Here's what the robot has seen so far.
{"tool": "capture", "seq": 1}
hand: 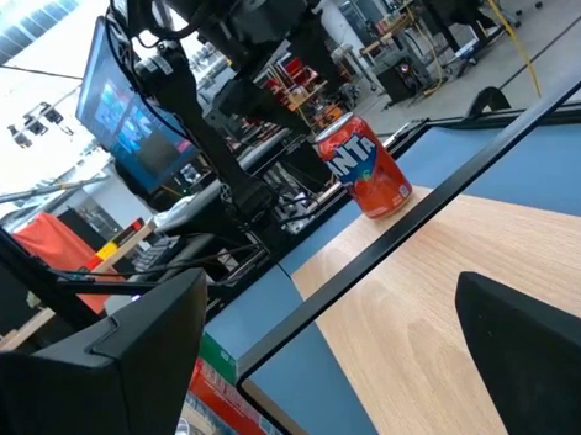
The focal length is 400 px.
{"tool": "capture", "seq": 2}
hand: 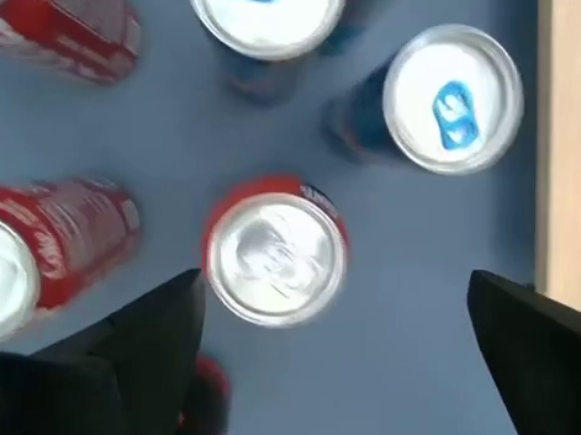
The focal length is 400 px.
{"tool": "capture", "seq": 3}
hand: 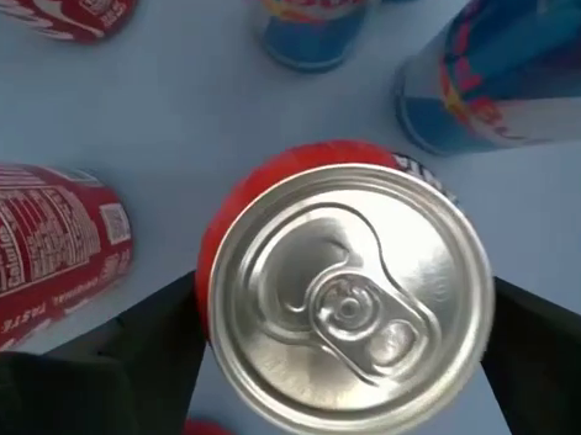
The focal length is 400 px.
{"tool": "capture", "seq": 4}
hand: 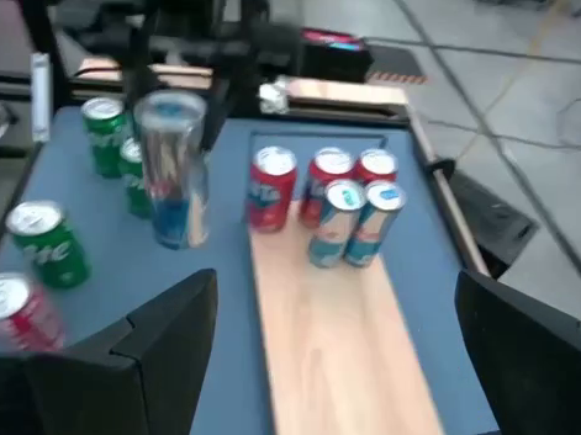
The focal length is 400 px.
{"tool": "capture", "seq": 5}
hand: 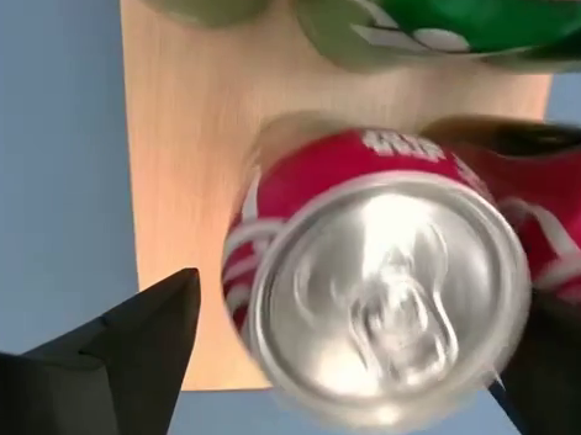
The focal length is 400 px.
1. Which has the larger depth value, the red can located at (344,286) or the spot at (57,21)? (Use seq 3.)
the spot at (57,21)
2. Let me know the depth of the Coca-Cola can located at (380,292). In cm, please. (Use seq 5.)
7.3 cm
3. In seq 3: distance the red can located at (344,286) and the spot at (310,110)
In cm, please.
12.6 cm
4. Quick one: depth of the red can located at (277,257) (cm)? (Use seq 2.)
15.6 cm
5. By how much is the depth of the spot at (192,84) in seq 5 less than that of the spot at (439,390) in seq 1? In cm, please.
4.3 cm
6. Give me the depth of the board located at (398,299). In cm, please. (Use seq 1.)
30.4 cm
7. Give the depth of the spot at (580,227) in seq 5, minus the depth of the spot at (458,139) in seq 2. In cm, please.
-5.3 cm
